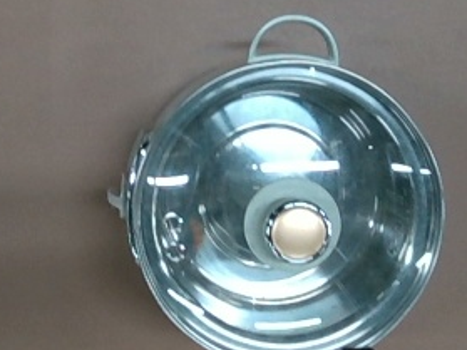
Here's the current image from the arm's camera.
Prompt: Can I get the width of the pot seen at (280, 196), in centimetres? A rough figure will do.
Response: Maybe 25 centimetres.

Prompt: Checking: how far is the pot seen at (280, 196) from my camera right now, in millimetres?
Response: Depth: 465 millimetres.

